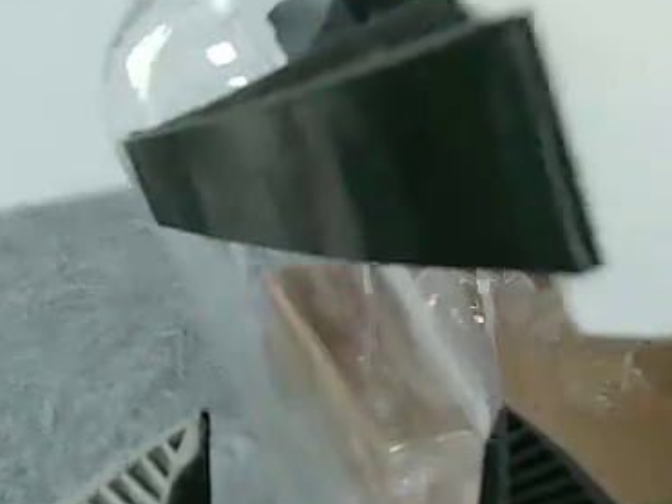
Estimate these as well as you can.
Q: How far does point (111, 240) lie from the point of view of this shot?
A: Depth: 40.7 cm.
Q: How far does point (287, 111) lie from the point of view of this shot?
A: Depth: 7.8 cm.
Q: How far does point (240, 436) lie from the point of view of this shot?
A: Depth: 30.5 cm.
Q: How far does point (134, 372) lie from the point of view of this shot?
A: Depth: 33.1 cm.
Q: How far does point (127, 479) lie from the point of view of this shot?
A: Depth: 10.6 cm.
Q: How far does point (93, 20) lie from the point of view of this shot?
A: Depth: 43.4 cm.
